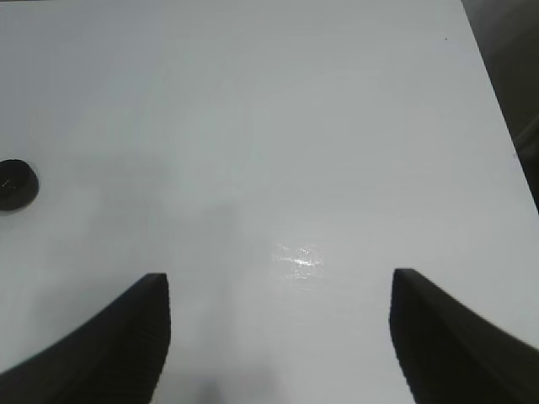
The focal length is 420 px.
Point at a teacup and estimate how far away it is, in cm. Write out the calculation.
Position in the image: (15, 184)
Edge pixels: (19, 160), (19, 209)
Span in pixels = 209 − 160 = 49 px
Actual span ≈ 4.5 cm
Distance = focal length × actual span / span in pixels = 420 × 4.5 / 49 = 38.6 cm
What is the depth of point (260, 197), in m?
0.410
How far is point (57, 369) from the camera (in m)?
0.072
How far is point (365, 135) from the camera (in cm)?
46.1
